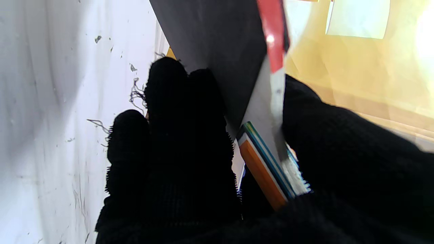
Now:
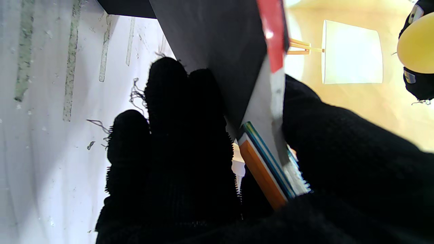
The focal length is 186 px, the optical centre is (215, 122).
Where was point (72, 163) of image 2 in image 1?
[83, 50]
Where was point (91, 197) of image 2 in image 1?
[99, 95]
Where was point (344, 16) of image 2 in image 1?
out of view
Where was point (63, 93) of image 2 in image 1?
out of view
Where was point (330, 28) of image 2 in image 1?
out of view
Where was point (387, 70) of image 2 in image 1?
[390, 27]
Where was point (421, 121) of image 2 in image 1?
[410, 80]
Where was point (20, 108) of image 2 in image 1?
out of view
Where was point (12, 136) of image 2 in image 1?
out of view
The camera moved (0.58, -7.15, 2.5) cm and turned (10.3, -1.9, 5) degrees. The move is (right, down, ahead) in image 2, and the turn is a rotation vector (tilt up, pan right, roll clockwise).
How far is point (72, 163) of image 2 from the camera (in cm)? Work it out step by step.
Match in image 1: (83, 50)
Lens distortion: small
Corrected for the turn = (83, 50) rotated by (-10.3, 1.9, -5) degrees = (94, 98)
Parallax in y = 98 - 163 = -65 px
Pixels from centre = 98 - 122 = -24 px
Depth = (focal length * move down - pixels from centre * move ahead) / parallax = (186 * (-7.15) - (-24) * 2.5) / (-65) = (-1329.9 - (-60)) / (-65) = -1269.9 / (-65) = 19.5 cm
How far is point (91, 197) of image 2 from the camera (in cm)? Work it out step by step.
Match in image 1: (99, 95)
Lens distortion: small
Corrected for the turn = (99, 95) rotated by (-10.3, 1.9, -5) degrees = (108, 138)
Parallax in y = 138 - 197 = -59 px
Pixels from centre = 138 - 122 = 16 px
Depth = (focal length * move down - pixels from centre * move ahead) / parallax = (186 * (-7.15) - 16 * 2.5) / (-59) = (-1329.9 - 40) / (-59) = -1369.9 / (-59) = 23.2 cm
